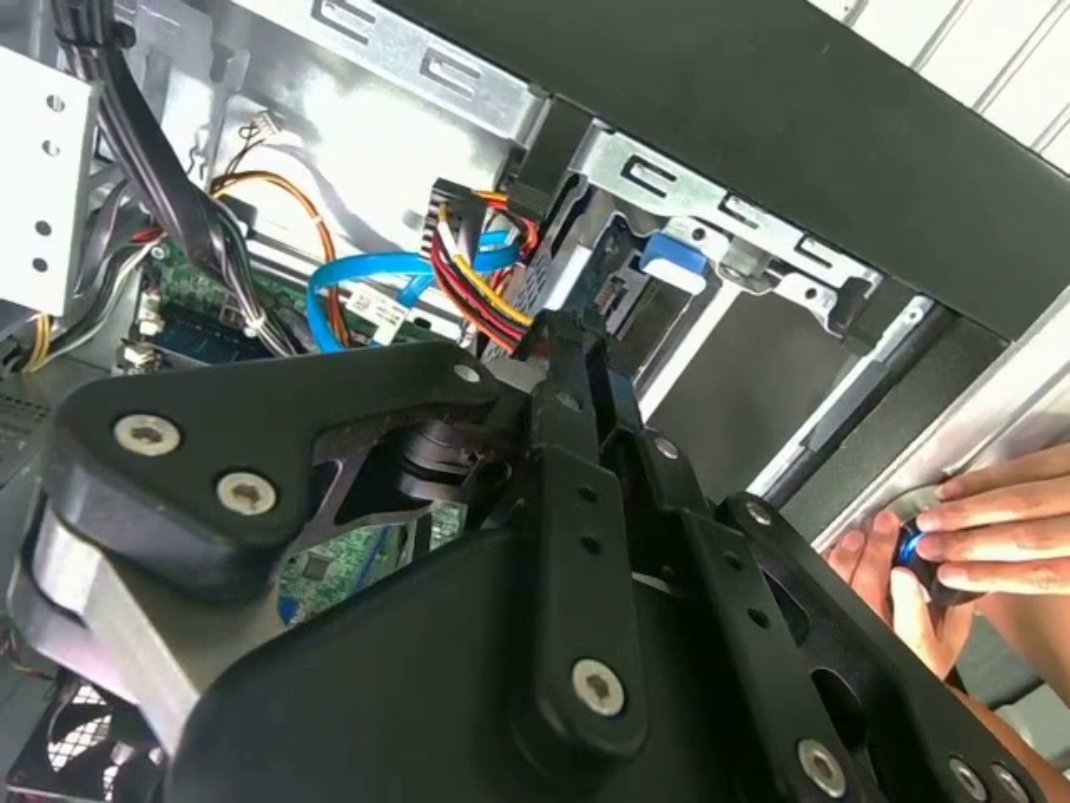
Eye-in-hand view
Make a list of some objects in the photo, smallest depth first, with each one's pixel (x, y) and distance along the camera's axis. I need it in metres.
black cable bundle: [87, 30]; 0.152 m
multicolored power cable: [482, 301]; 0.163 m
black computer fan: [91, 745]; 0.334 m
green circuit board: [320, 577]; 0.433 m

